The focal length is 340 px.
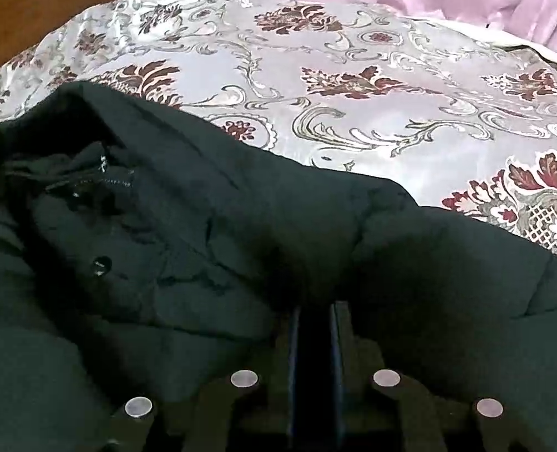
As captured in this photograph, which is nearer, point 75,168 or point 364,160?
point 75,168

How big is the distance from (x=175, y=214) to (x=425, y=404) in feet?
0.419

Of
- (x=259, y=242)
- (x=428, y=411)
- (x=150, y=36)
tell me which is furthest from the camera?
(x=150, y=36)

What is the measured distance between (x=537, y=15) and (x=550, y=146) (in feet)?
2.102

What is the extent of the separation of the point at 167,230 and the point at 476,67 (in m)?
0.614

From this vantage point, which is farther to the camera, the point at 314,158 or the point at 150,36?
the point at 150,36

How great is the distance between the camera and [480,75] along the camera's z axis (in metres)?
0.489

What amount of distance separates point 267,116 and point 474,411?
0.352m

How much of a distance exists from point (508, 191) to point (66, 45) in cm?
118.9

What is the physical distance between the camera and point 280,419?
0.066 meters

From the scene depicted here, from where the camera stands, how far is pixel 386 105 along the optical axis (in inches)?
13.91

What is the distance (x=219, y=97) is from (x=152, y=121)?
247 mm

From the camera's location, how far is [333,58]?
517 mm

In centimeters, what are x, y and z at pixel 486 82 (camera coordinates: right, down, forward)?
(35.3, -25.1, 47.6)

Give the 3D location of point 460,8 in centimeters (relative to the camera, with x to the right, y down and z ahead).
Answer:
(46.3, -57.8, 67.2)

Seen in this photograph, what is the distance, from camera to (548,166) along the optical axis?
0.253 meters

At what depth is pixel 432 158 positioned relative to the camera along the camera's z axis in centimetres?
29.3

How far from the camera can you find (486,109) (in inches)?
13.34

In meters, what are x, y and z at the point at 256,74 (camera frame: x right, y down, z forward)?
(-0.034, -0.210, 0.443)

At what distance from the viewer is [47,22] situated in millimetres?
851

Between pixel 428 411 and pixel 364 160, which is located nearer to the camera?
pixel 428 411

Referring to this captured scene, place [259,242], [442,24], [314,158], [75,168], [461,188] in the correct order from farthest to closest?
[442,24], [314,158], [461,188], [75,168], [259,242]

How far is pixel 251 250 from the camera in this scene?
0.467 feet
